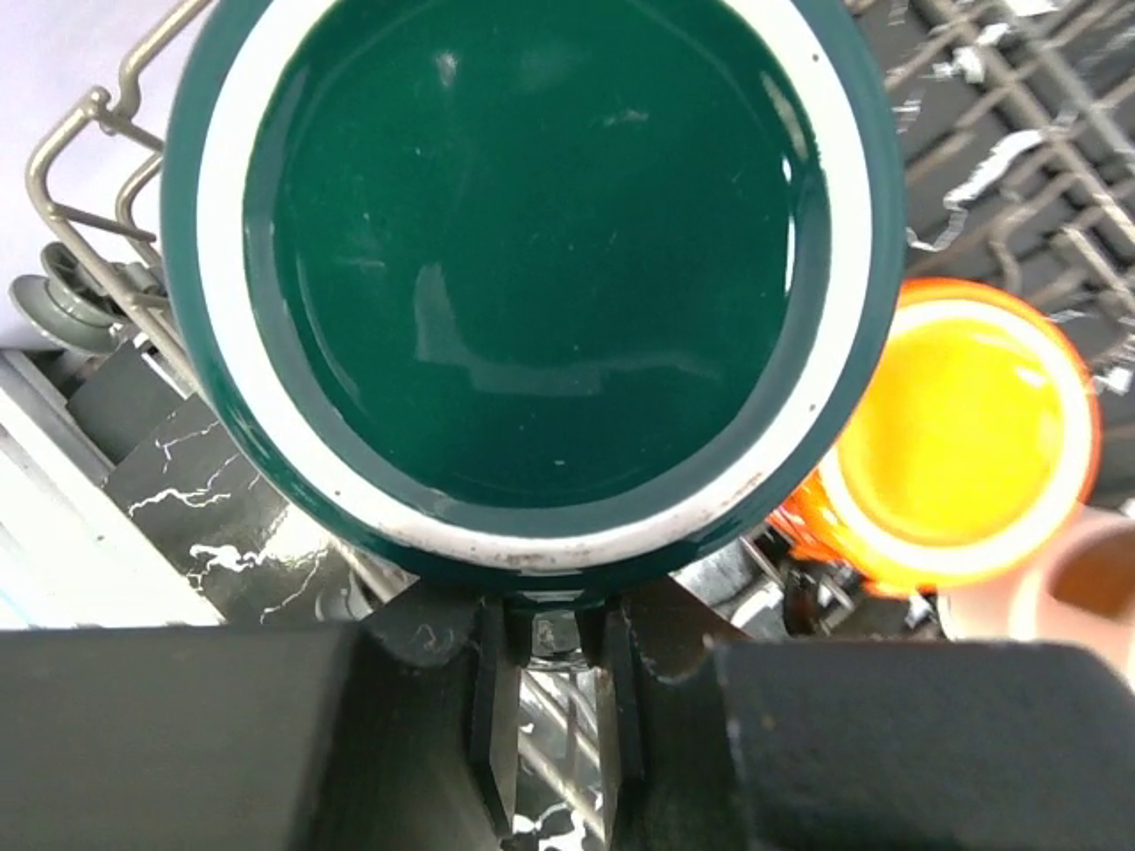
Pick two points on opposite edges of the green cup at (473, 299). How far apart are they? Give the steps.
Physical span ≈ 7.9 cm
Opposite edges: (174, 299), (894, 299)
Span in the image = 894 − 174 = 720 px
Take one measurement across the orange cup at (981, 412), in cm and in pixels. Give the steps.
Physical span ≈ 8.4 cm
Opposite edges: (879, 591), (1039, 314)
Span in the image = √((1039 − 879)² + (591 − 314)²) = 320 px
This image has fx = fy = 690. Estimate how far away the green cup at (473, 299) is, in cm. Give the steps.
Depth = focal length × physical span / span in the image = 690 × 7.9 / 720 = 7.6 cm
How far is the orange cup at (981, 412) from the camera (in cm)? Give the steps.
Depth = focal length × physical span / span in the image = 690 × 8.4 / 320 = 18.1 cm
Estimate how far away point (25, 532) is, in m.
0.289
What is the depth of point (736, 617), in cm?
28.1
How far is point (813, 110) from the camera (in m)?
0.072
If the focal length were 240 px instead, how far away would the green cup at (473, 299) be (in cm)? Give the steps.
Depth = focal length × physical span / span in the image = 240 × 7.9 / 720 = 2.6 cm
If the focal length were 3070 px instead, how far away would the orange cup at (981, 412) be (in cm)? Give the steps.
Depth = focal length × physical span / span in the image = 3070 × 8.4 / 320 = 80.6 cm
